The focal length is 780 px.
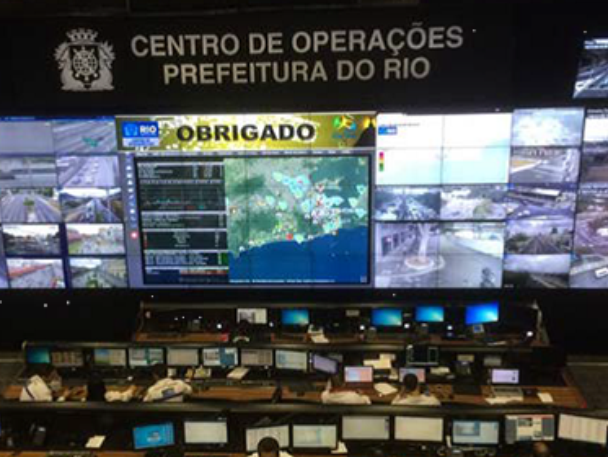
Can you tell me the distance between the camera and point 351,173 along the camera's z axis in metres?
9.30

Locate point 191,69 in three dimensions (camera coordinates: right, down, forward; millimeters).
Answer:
(-1259, -1774, 8742)

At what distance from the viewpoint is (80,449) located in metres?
6.58

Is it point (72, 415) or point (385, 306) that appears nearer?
point (72, 415)

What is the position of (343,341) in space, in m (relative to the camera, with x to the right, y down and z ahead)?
(0.44, 1.28, 8.78)

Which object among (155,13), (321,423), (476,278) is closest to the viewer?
(321,423)

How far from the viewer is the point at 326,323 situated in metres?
9.02

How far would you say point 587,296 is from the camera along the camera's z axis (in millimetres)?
9602

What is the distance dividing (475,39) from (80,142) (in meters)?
4.68

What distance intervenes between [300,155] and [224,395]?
310 cm

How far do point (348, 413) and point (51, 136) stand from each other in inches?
203

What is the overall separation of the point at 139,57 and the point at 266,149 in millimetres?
1783

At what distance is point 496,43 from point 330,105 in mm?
1911

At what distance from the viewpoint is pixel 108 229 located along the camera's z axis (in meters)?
9.55

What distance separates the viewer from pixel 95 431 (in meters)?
6.70

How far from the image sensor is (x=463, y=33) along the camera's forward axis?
28.1 feet

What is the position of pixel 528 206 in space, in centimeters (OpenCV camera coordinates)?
(264, -25, 933)

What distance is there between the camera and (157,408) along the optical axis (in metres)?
6.54

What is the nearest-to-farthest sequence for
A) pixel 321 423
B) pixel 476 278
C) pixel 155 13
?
pixel 321 423
pixel 155 13
pixel 476 278

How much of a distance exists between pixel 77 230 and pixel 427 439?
5206mm

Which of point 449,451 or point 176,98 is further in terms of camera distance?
point 176,98

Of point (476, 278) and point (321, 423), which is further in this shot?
point (476, 278)

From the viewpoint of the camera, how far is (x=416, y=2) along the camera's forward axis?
287 inches
